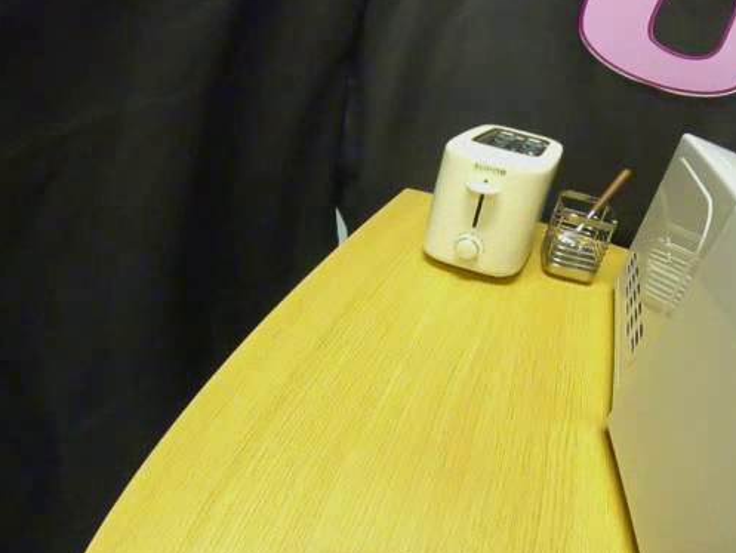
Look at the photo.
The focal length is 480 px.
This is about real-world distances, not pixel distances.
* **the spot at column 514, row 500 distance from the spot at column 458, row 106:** 64.8 cm.
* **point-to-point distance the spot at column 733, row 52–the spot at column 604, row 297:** 47.0 cm.
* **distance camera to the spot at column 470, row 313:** 49.7 cm.
